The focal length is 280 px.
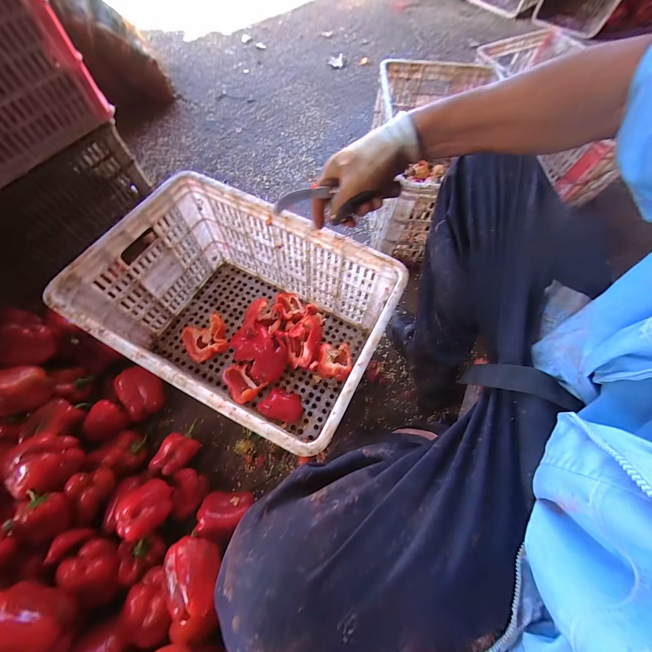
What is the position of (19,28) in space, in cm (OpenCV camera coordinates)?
(-51.4, -49.9, 46.3)

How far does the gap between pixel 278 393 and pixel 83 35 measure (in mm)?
1137

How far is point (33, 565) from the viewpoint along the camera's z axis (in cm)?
44.1

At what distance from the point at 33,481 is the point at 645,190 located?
0.915 meters

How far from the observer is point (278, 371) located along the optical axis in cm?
65.9

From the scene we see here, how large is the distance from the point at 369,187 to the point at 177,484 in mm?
610

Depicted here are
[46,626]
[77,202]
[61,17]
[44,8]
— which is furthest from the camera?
[61,17]

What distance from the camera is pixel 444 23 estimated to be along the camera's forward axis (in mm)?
917

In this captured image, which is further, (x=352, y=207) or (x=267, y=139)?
(x=267, y=139)

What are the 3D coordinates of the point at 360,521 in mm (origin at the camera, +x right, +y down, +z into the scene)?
(29, 161, 227)

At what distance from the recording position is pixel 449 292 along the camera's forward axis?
1.641 feet

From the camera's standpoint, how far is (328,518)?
0.222 metres

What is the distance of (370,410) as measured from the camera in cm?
65.4

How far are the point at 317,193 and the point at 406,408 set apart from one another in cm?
51.2

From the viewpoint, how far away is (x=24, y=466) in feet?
1.519

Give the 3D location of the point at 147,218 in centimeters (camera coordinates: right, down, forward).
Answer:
(-33.9, -20.5, 52.5)

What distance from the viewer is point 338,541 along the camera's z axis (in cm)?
21.0

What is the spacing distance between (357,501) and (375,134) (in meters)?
0.397

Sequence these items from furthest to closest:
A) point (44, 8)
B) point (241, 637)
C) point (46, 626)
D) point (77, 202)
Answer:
point (77, 202)
point (44, 8)
point (46, 626)
point (241, 637)

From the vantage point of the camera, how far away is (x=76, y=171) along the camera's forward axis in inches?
23.28

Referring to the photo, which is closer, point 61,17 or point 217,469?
point 217,469

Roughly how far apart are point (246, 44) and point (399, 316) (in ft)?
3.540
